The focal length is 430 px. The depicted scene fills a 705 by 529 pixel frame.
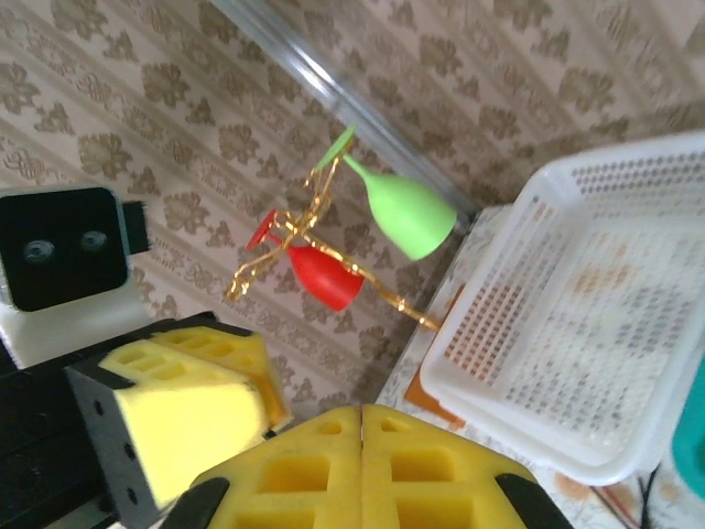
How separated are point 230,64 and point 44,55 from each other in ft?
0.819

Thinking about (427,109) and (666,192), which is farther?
(427,109)

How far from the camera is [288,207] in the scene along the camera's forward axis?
0.737 meters

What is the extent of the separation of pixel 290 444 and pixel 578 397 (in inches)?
18.75

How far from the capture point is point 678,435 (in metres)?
0.287

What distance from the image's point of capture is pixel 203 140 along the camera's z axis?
0.671 meters

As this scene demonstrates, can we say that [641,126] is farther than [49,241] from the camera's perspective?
Yes

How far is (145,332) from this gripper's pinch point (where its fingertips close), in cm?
11.2

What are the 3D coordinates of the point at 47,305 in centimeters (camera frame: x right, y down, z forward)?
(-10.9, 1.5, 15.1)

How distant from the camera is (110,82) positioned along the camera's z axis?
61.2 cm

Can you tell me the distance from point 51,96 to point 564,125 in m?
0.698

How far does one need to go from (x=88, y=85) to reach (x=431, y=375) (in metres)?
0.611

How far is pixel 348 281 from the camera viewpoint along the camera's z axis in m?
0.644

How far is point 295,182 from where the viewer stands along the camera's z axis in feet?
2.436

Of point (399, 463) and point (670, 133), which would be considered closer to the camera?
point (399, 463)

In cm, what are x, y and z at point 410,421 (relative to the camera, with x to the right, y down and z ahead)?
(1.0, 3.0, 8.2)

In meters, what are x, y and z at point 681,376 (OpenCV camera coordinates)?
(0.235, 0.081, 0.307)

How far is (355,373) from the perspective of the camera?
0.802 meters

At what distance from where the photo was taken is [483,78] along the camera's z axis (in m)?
0.581

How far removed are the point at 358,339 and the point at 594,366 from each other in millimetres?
424

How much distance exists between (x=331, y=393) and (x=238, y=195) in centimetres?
38.5

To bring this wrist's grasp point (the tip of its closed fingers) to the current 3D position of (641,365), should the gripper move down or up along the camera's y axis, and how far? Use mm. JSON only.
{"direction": "down", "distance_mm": 67}

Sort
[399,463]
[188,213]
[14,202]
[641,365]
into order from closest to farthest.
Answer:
[399,463] < [14,202] < [641,365] < [188,213]

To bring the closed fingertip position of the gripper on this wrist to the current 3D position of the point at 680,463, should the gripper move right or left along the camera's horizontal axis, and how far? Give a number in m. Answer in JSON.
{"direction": "right", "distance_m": 0.211}

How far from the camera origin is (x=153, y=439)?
115 millimetres

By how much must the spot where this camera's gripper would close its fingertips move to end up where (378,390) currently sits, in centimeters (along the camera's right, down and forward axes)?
(4.2, 20.7, 73.1)

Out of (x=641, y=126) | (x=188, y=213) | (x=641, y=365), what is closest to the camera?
(x=641, y=365)
